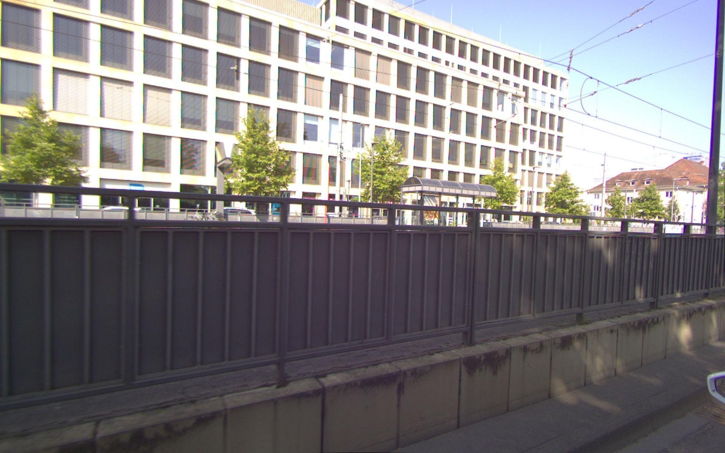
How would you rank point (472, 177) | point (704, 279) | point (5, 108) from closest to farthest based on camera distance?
point (704, 279) < point (5, 108) < point (472, 177)

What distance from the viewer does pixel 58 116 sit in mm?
26919

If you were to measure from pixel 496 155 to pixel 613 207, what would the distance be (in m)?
25.6

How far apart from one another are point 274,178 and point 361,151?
9.69m

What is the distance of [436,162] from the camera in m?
45.2

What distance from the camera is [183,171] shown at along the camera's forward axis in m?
31.4

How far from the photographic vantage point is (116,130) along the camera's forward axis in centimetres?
2903

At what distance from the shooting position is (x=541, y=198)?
43.0 m

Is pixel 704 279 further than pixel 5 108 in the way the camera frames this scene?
No

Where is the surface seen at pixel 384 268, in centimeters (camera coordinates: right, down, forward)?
(12, 23, 231)

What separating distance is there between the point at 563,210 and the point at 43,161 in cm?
5021

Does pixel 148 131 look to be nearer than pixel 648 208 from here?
Yes

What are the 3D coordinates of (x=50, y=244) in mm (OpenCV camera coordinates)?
(-1267, 60, 1498)

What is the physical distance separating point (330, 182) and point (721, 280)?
34624 millimetres

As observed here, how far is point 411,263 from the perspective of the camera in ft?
8.05

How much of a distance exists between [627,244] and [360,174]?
20334mm

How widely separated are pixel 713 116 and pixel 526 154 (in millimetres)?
70839

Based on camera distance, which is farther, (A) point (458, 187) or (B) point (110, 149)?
(B) point (110, 149)

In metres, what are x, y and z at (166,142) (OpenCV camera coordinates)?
(-16.44, -6.86, 30.75)

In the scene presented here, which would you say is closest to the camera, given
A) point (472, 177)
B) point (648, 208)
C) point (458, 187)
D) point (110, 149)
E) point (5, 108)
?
point (458, 187)

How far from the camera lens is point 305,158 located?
121 ft

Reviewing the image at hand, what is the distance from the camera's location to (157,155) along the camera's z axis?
100 ft

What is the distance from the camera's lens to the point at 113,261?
982 cm
